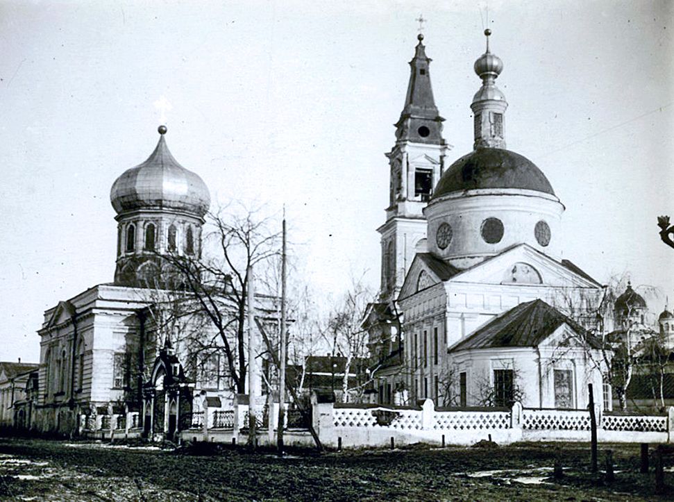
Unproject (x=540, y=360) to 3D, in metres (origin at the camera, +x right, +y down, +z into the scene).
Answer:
(7.60, 4.10, 35.62)

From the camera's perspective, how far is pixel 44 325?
195 feet

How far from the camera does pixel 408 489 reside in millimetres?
13922

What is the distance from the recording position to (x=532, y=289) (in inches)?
1634

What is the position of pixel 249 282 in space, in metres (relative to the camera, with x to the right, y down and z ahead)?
(-2.48, 0.90, 27.00)

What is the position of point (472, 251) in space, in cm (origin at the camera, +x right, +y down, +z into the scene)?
(618, 3, 4356)

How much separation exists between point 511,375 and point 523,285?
632 cm

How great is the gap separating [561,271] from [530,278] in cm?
139

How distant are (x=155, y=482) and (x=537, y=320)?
2441 cm

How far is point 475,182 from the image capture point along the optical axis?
4369 cm

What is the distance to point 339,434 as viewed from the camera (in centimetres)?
2588

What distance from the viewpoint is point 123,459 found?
22.4 meters

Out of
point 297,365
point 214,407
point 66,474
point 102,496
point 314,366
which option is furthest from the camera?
point 314,366

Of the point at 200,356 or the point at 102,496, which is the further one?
the point at 200,356

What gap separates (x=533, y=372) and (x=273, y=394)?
10.2m

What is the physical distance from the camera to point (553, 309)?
1474 inches

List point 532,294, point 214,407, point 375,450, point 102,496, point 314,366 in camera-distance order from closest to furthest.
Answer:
point 102,496 < point 375,450 < point 214,407 < point 532,294 < point 314,366

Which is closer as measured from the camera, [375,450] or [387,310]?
[375,450]

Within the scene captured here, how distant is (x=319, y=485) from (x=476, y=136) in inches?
1468

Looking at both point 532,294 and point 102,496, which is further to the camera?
point 532,294

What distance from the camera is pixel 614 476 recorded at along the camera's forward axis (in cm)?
1513

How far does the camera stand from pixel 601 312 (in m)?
36.2

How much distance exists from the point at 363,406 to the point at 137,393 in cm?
2321
